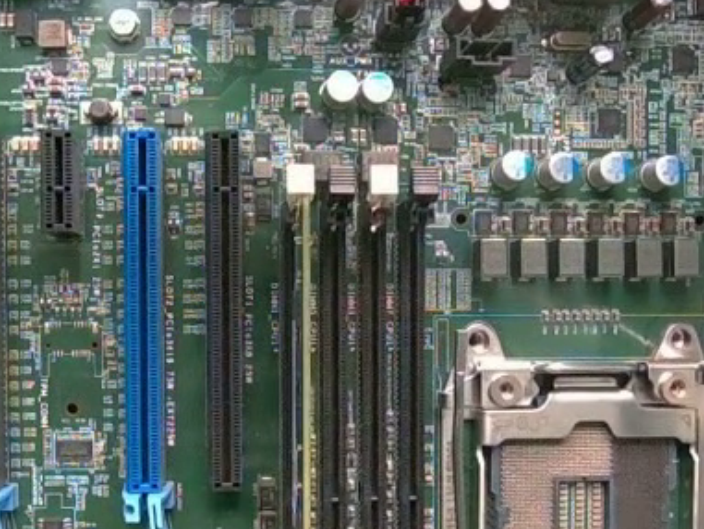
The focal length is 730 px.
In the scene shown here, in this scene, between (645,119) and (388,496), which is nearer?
(388,496)

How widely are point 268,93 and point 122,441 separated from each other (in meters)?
0.100

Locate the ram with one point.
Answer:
(311, 413)

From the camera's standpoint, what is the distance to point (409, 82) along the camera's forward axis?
20.4cm

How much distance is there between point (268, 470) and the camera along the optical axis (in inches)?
7.48

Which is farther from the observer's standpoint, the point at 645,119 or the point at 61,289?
the point at 645,119

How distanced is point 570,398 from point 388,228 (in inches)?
2.61

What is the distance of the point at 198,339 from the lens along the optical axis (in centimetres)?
19.0

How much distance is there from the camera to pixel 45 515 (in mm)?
179

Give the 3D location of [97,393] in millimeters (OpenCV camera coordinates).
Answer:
(-67, 34, 184)

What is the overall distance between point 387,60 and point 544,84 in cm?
4.4

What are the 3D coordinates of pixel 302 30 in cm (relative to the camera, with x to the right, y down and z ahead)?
(-1.4, -6.2, 20.0)

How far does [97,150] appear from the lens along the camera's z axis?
0.188m

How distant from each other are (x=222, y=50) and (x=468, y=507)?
0.456 ft

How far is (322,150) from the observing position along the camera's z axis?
0.649 ft

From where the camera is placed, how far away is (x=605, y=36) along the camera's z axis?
0.215 metres

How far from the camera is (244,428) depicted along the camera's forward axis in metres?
0.190

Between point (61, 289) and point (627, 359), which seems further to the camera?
point (627, 359)
